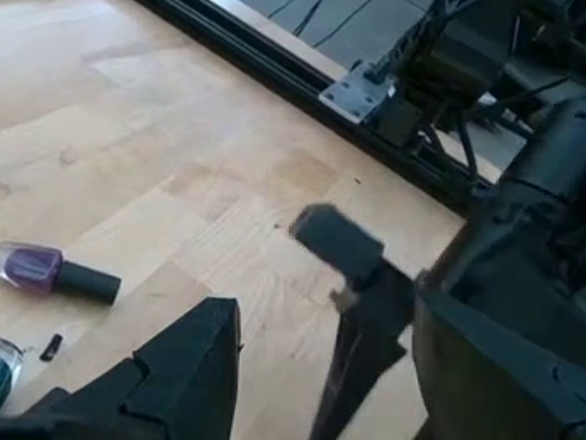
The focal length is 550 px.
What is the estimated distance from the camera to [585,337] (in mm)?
177

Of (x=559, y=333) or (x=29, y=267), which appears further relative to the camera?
(x=29, y=267)

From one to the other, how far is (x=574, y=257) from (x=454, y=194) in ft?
1.07

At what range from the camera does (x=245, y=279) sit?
0.35 metres

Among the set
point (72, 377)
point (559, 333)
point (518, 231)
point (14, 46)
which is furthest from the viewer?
point (14, 46)

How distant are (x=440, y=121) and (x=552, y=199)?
34.9 centimetres

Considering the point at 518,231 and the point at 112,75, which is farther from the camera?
the point at 112,75

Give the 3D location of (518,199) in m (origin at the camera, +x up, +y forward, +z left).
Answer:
(0.009, 0.233, -0.094)

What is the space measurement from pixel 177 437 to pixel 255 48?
0.59 m

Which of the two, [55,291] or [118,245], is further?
[118,245]

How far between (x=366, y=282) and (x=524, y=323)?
59mm

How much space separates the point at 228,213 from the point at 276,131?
0.477ft

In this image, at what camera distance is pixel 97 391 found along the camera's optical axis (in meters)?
0.06

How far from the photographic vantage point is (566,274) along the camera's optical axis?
0.736 ft

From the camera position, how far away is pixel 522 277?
0.693ft

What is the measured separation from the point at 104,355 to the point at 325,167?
0.29 meters

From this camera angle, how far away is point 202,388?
2.85 inches

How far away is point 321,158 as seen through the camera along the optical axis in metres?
0.51

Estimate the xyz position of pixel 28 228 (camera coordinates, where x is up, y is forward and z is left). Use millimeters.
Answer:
(-5, 302, 149)

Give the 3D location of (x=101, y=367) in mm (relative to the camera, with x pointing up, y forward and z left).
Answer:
(-71, 261, 92)

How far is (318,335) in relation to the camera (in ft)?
1.13

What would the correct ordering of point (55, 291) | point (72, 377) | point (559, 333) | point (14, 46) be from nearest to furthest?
point (559, 333)
point (72, 377)
point (55, 291)
point (14, 46)

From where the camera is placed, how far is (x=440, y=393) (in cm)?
9.2
